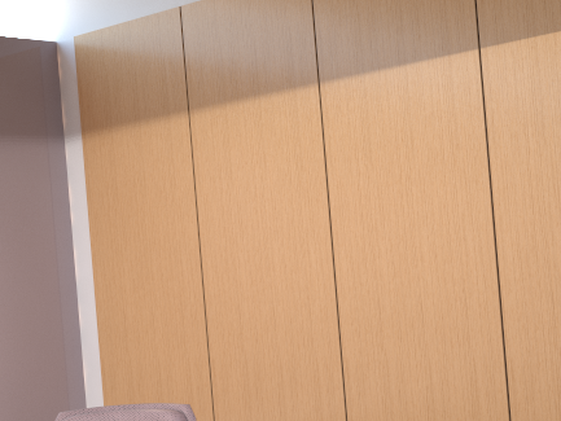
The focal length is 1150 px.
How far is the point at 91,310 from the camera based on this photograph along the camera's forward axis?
26.8ft

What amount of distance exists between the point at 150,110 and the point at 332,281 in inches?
73.2

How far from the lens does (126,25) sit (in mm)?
7817

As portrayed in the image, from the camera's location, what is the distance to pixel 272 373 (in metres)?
7.05

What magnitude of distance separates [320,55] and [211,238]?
1.42 meters

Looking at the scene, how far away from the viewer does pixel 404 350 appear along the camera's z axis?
6.40 m

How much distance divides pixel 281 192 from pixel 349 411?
1370 millimetres

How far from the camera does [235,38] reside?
717 centimetres

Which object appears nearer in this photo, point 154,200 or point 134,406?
point 134,406

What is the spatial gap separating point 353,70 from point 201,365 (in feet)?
7.24

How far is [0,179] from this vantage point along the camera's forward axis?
25.7 ft

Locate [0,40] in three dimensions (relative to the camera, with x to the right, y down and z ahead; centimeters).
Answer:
(-192, -116, 795)

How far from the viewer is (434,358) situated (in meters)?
6.27

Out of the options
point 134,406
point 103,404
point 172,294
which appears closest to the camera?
point 134,406

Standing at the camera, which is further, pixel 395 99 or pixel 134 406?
pixel 395 99

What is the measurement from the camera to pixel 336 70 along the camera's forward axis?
6.66 metres

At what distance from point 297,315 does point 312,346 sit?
8.4 inches

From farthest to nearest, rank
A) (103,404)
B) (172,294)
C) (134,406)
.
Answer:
(103,404)
(172,294)
(134,406)

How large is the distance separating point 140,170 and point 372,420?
2.41 metres

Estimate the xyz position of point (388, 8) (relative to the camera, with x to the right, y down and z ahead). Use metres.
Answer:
(0.60, -1.12, 6.41)

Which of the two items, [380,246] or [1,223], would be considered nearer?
[380,246]

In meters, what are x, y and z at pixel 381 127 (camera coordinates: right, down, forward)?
(0.57, -0.46, 6.46)

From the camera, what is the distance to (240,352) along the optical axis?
284 inches
